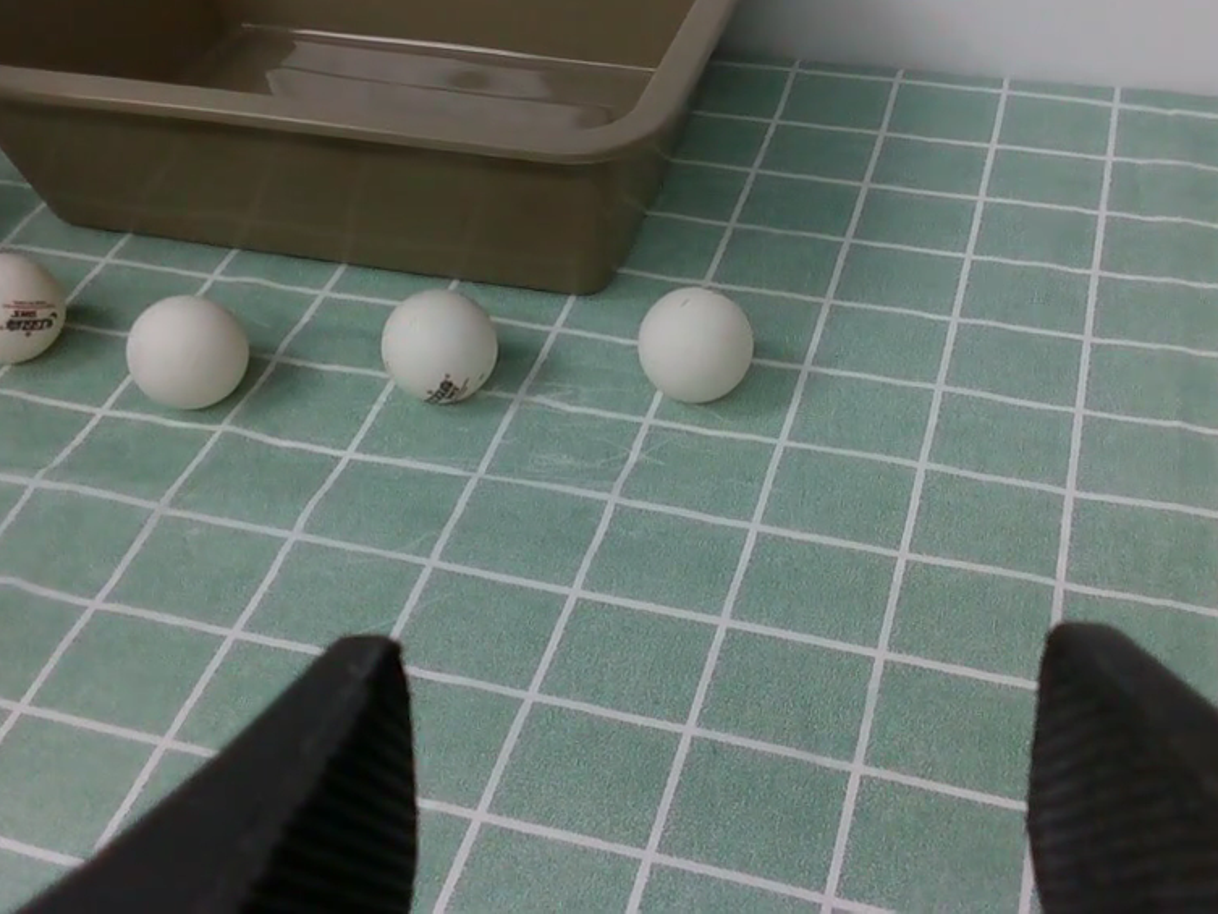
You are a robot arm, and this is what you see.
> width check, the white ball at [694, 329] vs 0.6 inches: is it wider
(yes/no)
yes
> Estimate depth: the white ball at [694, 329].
From the viewpoint of this photo, the white ball at [694, 329] is 19.5 inches away.
